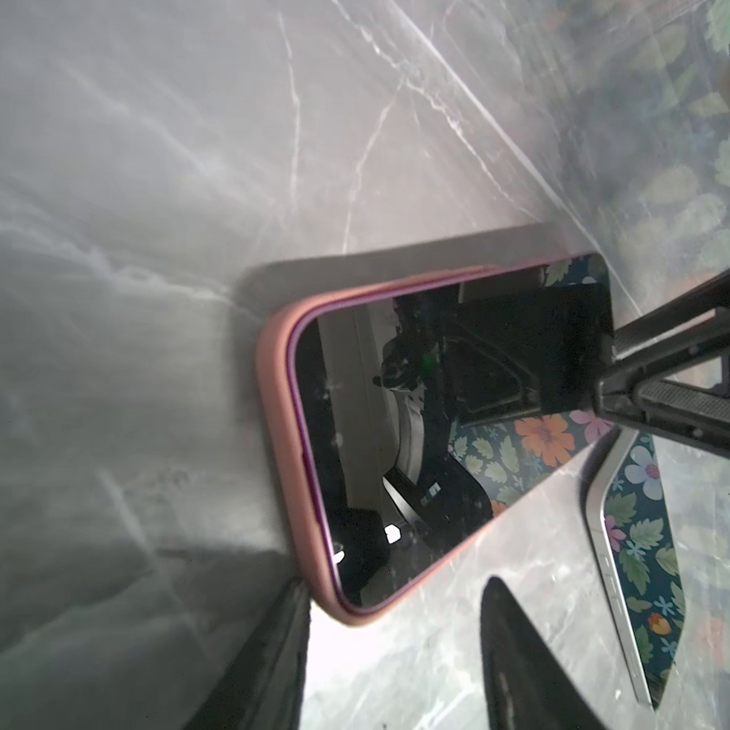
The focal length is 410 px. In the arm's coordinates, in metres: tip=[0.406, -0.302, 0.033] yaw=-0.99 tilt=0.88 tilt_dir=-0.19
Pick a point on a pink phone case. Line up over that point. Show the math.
Pink phone case: at (291, 468)
Where the gripper would land: (384, 600)
Error right in the picture ~ -0.022 m
Error up in the picture ~ 0.030 m
Picture right, in the arm's axes = (cos(yaw), sin(yaw)) = (cos(-0.99), sin(-0.99)) = (0.549, -0.836)
Picture up, in the arm's axes = (-sin(yaw), cos(yaw)) = (0.836, 0.549)
Move = error right * picture right + error up * picture up = -0.022 * (0.549, -0.836) + 0.030 * (0.836, 0.549) = (0.013, 0.035) m
Goal = tip + move = (0.406, -0.302) + (0.013, 0.035) = (0.419, -0.267) m
Length of the move = sqrt(0.013**2 + 0.035**2) = 0.037 m
Lined up already (within 0.02 m)? 0.037 >= 0.02, so no
